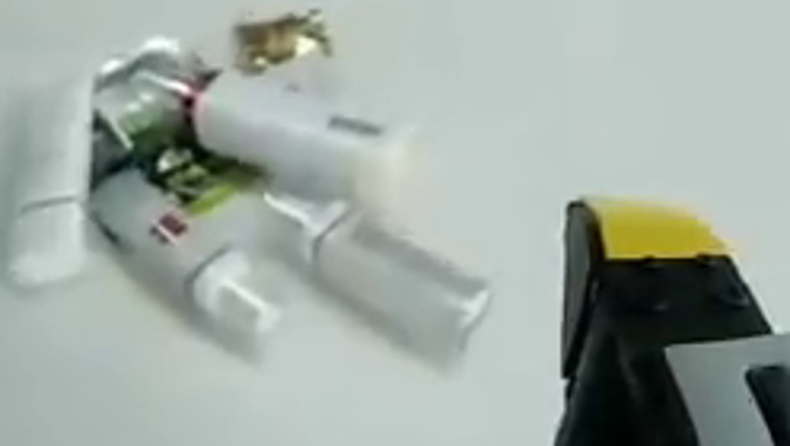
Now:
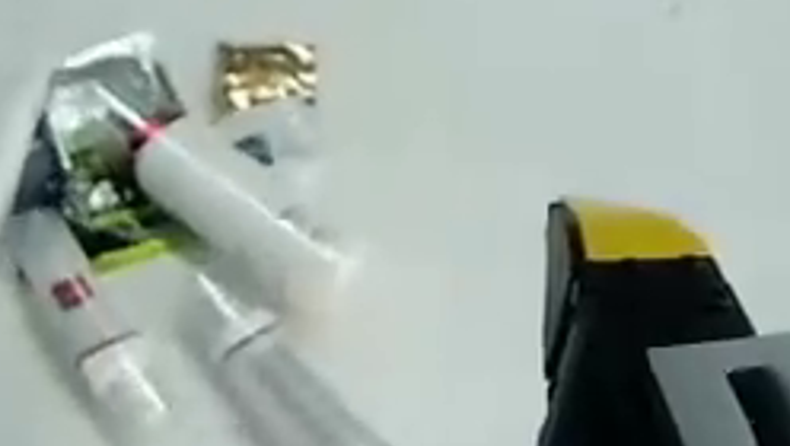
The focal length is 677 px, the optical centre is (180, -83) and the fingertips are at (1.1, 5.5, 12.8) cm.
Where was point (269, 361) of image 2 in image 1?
[353, 235]
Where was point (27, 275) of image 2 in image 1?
[118, 235]
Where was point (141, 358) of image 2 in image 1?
[237, 271]
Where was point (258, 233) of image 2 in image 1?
[315, 146]
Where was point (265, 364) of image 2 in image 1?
[352, 238]
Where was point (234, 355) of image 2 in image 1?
[321, 243]
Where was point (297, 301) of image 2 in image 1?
[365, 192]
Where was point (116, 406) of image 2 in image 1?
[228, 318]
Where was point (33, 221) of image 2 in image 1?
[115, 188]
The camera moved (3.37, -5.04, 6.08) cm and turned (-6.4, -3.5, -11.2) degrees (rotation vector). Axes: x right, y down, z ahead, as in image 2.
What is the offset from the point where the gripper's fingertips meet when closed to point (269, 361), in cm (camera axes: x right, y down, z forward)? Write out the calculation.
Match in image 1: (353, 235)
Lens distortion: too large to triangulate
Depth ≈ 22.5 cm
Right of the camera ≈ 3.5 cm
Down from the camera ≈ 17.7 cm
Offset = (right, down, depth) − fingertips = (3.5, 17.7, 22.5) − (1.1, 5.5, 12.8) = (2.4, 12.2, 9.7) cm
Would closing now pinch that exact spot? no
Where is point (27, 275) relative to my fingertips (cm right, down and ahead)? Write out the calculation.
Match in image 1: (118, 235)
Lens distortion: too large to triangulate
Depth ≈ 27.1 cm
Right of the camera ≈ -7.0 cm
Down from the camera ≈ 16.3 cm
Offset = (right, down, depth) − fingertips = (-7.0, 16.3, 27.1) − (1.1, 5.5, 12.8) = (-8.1, 10.8, 14.3) cm
Would closing now pinch that exact spot? no
